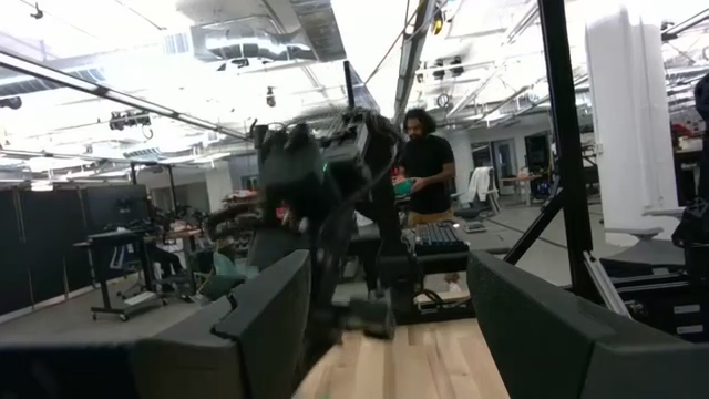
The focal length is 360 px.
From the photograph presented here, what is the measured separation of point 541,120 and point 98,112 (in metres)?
5.846

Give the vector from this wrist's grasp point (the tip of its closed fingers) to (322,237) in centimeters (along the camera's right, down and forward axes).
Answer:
(-4.1, 1.1, 20.5)

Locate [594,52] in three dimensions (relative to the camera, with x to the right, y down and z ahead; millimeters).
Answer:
(2101, -1334, 3150)

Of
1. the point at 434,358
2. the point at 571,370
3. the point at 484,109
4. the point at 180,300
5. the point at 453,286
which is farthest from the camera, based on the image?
the point at 484,109

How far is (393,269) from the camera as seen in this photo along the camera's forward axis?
715 millimetres

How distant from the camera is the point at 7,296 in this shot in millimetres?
3117

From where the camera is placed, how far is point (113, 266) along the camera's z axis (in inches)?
135.78

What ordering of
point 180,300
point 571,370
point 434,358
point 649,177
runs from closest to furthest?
point 571,370 → point 434,358 → point 649,177 → point 180,300

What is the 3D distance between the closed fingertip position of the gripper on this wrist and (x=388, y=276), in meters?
0.627

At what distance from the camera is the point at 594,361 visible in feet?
0.185

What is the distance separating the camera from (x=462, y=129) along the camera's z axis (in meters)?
4.859

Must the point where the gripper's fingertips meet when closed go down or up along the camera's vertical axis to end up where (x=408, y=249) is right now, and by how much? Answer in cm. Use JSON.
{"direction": "down", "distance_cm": 7.4}

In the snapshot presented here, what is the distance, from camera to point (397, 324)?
0.699m

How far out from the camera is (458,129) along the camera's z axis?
486.3 centimetres

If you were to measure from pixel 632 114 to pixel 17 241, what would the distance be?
5.511m

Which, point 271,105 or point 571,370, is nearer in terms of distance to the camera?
point 571,370

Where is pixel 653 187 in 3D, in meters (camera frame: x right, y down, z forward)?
(2.461, -0.126, 2.954)

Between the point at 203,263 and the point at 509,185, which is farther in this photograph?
the point at 509,185

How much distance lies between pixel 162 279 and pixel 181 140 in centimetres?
212.7

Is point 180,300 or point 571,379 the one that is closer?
point 571,379

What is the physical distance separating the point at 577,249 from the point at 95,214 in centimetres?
390.4

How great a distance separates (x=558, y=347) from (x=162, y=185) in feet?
18.267

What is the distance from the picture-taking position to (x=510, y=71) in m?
4.746

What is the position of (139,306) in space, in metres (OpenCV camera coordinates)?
(-2.036, 0.963, 3.309)

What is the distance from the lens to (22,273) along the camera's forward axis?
126.97 inches

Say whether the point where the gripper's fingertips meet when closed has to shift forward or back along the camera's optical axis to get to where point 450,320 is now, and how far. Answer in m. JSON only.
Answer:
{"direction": "forward", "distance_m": 0.574}

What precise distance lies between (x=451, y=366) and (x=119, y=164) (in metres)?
5.523
